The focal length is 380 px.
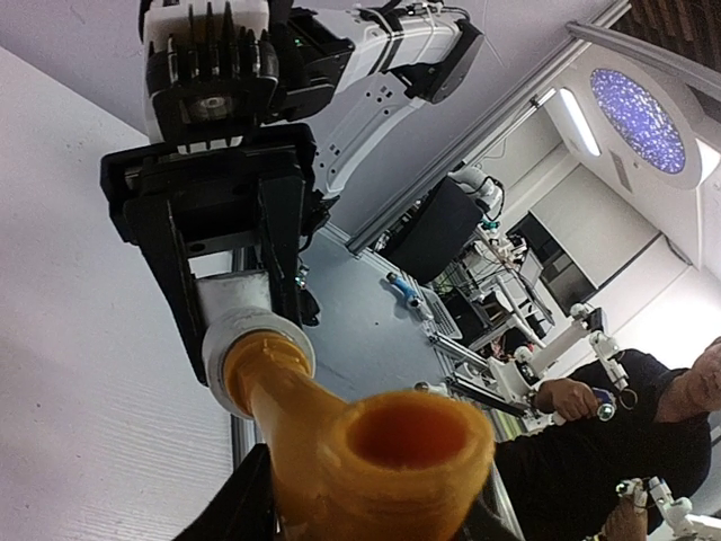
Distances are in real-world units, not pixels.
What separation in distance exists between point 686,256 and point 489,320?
3.849 meters

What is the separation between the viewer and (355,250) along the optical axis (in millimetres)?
879

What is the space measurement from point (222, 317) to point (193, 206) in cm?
5.6

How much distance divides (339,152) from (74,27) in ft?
1.715

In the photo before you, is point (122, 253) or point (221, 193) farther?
point (122, 253)

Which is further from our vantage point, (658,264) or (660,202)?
(658,264)

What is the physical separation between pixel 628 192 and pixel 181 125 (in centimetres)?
541.1

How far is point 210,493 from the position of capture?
0.289m

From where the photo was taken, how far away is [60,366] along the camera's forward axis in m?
0.257

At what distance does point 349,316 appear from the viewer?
682 millimetres

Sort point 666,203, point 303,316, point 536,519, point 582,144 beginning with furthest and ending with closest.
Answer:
point 582,144 > point 666,203 > point 536,519 > point 303,316

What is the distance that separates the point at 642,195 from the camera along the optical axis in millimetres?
3696

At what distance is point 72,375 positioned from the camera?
262 millimetres

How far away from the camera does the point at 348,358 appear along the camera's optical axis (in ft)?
1.928

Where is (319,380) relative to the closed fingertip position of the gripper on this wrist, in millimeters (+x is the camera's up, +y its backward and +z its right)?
(-106, -408, -43)

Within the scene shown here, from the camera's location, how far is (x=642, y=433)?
65.3 cm

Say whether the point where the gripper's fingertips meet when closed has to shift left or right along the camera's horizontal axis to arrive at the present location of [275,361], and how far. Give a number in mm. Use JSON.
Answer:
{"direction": "left", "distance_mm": 24}

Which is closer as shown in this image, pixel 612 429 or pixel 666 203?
pixel 612 429

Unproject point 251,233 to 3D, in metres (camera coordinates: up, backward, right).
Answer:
(0.016, -0.196, -0.052)

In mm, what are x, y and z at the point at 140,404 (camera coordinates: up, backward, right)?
(-129, -300, -194)

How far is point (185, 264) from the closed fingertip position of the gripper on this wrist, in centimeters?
10.0

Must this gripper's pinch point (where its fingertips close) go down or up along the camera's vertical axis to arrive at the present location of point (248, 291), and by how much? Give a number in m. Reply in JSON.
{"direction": "up", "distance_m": 0.041}

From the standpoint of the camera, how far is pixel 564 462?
0.743 meters

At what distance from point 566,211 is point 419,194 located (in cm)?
511.3

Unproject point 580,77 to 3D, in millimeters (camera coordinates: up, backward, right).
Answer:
(1785, -2926, 2199)

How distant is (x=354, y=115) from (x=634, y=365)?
0.903 m

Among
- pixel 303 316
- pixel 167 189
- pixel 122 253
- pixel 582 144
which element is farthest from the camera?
pixel 582 144
